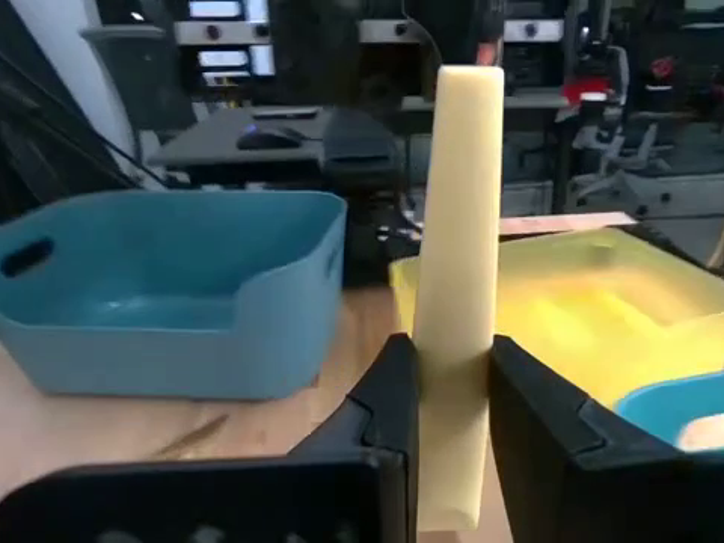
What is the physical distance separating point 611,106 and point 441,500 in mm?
2277

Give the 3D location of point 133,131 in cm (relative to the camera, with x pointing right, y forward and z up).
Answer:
(-91.9, 209.2, 56.7)

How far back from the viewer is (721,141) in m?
3.105

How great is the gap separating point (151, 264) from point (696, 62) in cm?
217.3

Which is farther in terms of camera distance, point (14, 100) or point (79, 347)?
point (14, 100)

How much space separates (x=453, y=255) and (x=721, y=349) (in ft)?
1.246

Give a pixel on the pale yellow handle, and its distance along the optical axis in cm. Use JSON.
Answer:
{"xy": [462, 326], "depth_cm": 9.8}

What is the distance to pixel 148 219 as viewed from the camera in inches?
20.33

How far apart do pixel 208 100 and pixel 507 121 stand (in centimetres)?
77.0

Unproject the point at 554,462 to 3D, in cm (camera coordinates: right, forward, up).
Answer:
(2.5, 6.1, -2.5)

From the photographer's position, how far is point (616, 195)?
126.10 inches

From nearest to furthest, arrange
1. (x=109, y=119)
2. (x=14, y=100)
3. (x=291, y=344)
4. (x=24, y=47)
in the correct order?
1. (x=291, y=344)
2. (x=14, y=100)
3. (x=24, y=47)
4. (x=109, y=119)

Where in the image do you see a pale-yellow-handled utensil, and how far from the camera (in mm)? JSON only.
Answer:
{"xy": [463, 227], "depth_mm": 98}

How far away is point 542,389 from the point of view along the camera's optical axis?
0.075m

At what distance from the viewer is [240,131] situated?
1.087m

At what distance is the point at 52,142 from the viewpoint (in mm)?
504

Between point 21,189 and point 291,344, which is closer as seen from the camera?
point 291,344

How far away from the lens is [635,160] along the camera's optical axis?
3.082 metres

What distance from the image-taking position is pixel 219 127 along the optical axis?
113.7 centimetres
